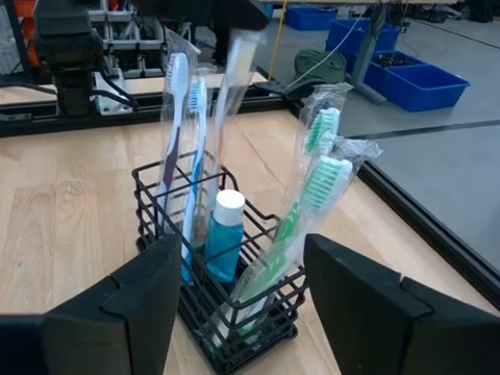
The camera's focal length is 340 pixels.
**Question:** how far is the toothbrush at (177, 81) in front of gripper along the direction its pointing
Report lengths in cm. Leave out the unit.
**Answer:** 16.6

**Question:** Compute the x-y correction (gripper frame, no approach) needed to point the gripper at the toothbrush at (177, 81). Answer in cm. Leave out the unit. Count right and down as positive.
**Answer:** -3.5, -4.3

